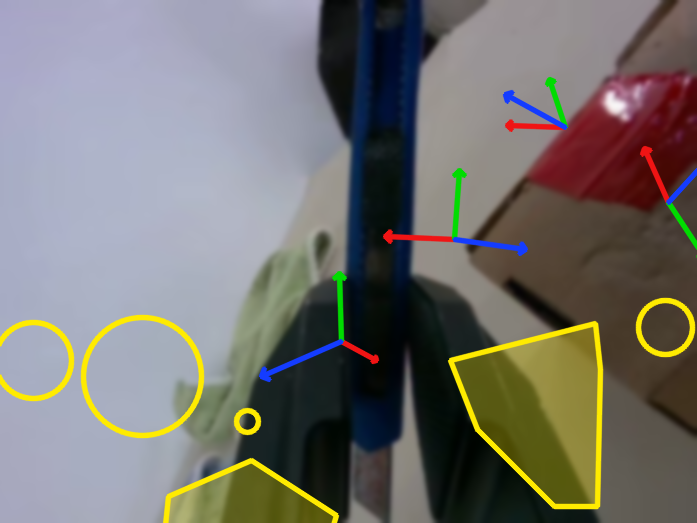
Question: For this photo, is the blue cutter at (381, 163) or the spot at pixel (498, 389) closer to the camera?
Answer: The spot at pixel (498, 389)

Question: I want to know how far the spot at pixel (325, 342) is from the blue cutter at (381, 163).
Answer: 3.9 cm

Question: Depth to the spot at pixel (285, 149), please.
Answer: 80.3 cm

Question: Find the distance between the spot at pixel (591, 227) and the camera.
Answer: 11.4 cm

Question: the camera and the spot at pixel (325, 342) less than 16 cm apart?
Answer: Yes

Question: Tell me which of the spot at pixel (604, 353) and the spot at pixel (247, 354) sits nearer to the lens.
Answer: The spot at pixel (604, 353)

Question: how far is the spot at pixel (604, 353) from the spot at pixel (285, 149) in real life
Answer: 76.4 cm

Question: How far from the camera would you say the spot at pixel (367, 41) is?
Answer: 9.0 cm

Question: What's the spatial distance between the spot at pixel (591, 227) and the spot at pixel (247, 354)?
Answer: 40.3 cm

